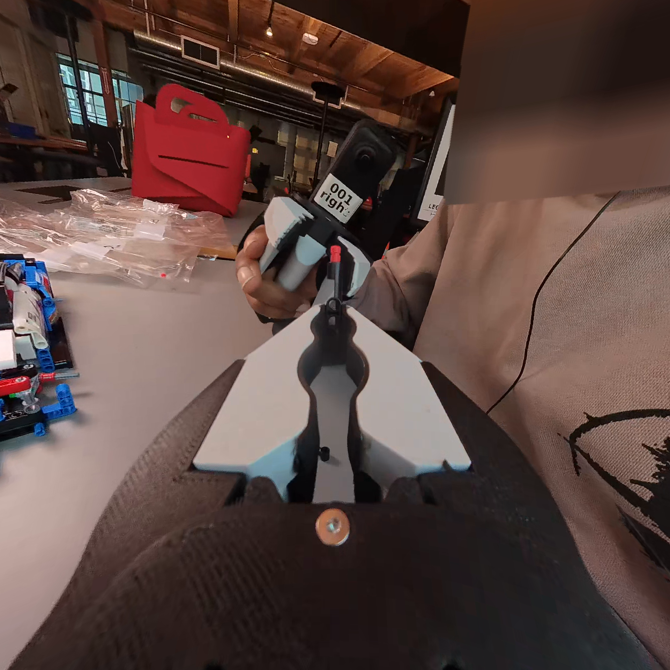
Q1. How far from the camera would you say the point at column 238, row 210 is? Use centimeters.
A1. 117.2

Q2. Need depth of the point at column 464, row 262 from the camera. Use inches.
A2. 12.1

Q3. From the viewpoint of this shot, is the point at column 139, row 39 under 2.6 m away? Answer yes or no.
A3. No

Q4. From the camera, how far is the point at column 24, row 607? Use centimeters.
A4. 12.5

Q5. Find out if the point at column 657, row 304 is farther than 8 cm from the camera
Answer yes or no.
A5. Yes

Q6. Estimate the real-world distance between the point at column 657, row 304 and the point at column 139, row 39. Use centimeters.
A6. 796.0

